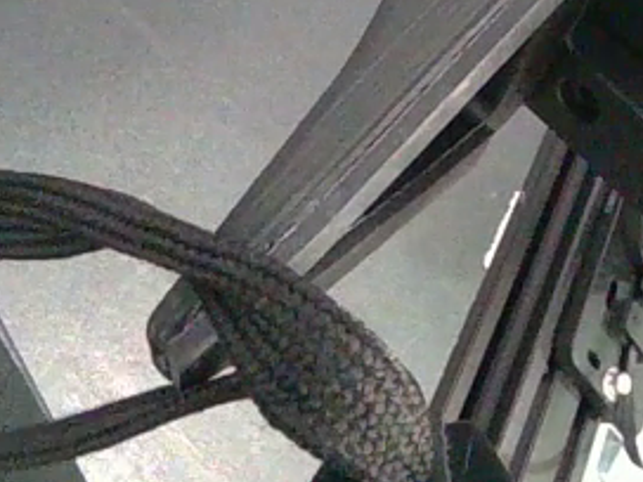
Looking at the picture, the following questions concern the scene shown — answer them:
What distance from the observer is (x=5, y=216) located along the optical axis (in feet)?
0.375

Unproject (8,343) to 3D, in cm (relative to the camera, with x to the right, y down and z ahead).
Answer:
(-6.8, 2.2, 21.3)

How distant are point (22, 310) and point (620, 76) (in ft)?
0.570

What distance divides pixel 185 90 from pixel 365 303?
0.100 metres

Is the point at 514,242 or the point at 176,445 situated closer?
the point at 176,445

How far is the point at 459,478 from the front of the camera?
7.6 cm

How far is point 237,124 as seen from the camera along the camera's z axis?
0.301 meters

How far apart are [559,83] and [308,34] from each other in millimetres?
200

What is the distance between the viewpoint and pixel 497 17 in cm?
8.9

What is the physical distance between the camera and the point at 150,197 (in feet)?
0.910

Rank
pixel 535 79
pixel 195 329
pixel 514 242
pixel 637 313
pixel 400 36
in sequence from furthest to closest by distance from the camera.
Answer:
pixel 637 313
pixel 514 242
pixel 535 79
pixel 195 329
pixel 400 36

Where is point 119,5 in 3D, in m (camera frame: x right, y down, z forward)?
(-0.059, -0.070, 0.274)

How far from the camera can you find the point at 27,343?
0.249 metres

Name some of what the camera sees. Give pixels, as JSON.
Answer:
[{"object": "flat black lace", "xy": [284, 329]}]

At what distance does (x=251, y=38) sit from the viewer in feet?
1.010

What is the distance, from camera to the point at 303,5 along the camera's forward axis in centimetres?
32.5

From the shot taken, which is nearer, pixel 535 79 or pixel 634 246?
pixel 535 79
